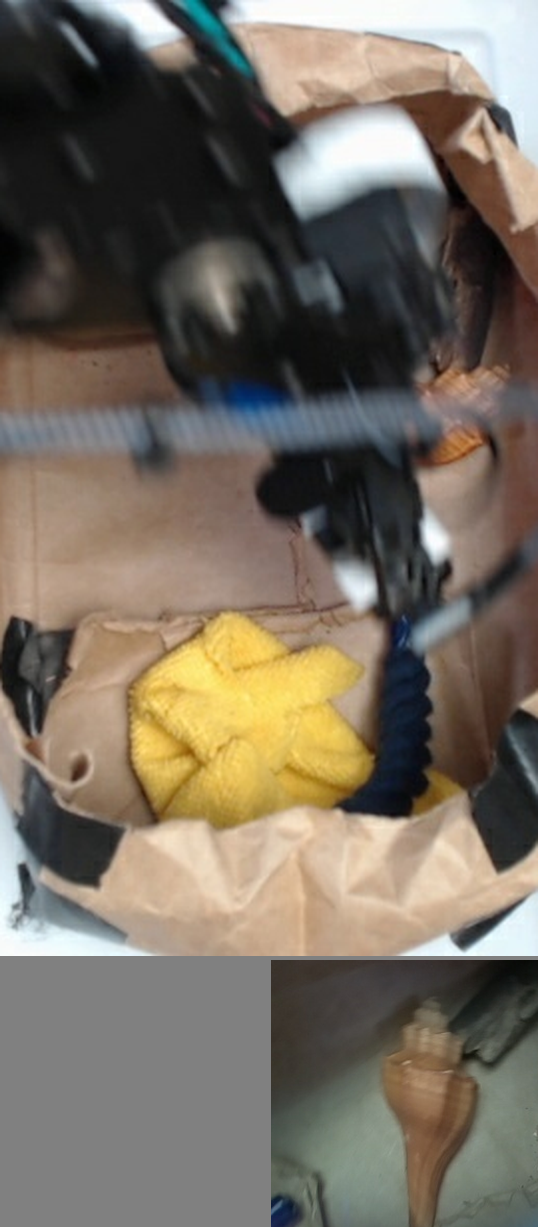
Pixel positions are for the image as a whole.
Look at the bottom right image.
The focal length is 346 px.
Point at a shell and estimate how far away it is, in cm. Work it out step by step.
Pixel: (430, 1108)
Edge pixels: (400, 1125), (476, 1111)
Size in pixels = √((476 - 400)² + (1125 - 1111)²) = 77 px
Actual size ≈ 2.6 cm
Distance from the camera = focal length · actual size / size in pixels = 346 · 2.6 / 77 = 11.7 cm
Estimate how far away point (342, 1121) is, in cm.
13.0
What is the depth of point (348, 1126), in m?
0.130
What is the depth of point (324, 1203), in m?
0.128
